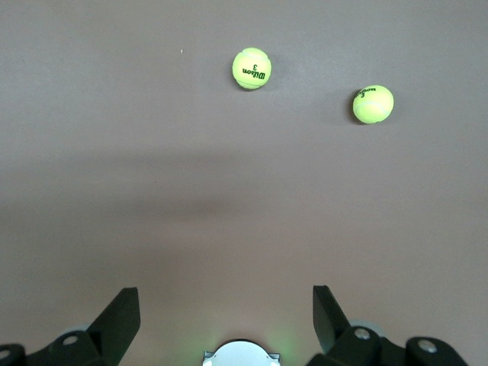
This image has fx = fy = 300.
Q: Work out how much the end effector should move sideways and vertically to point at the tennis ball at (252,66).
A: Right 2.5 centimeters, up 21.8 centimeters
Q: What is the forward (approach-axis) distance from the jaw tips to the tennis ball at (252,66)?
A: 36.0 centimeters
